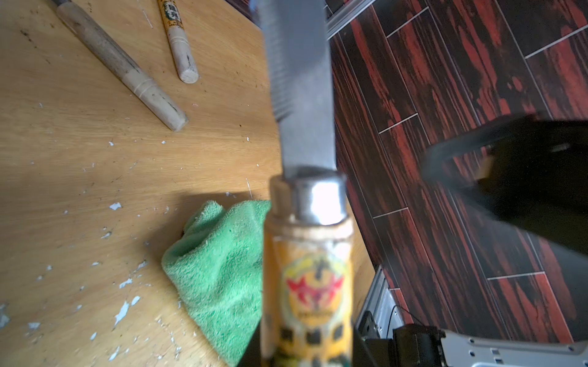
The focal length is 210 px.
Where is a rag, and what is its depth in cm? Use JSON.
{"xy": [211, 264], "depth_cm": 18.1}
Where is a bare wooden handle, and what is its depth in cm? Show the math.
Position in the image: (90, 33)
Edge pixels: (113, 73), (130, 57)
Size in pixels = sqrt((130 - 113)^2 + (73 - 57)^2) = 23 px
Actual size ≈ 2.3 cm
Depth = focal length * actual size / size in pixels = 210 * 2.3 / 23 = 21.0 cm
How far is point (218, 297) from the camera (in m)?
0.185
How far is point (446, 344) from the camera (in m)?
0.294
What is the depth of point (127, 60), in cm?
21.1
